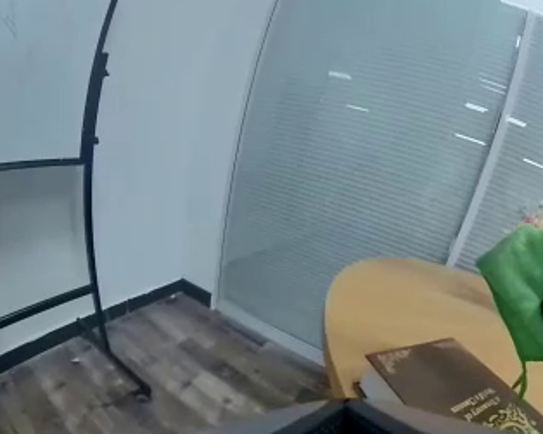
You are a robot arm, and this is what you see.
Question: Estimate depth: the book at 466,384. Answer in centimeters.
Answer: approximately 17.4 centimeters

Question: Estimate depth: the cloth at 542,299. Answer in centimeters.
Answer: approximately 12.8 centimeters

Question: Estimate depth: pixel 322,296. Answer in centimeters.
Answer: approximately 115.5 centimeters

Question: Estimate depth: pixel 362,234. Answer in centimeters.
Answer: approximately 103.4 centimeters

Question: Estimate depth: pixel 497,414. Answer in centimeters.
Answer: approximately 13.3 centimeters

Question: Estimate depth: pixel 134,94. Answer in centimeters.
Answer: approximately 114.6 centimeters

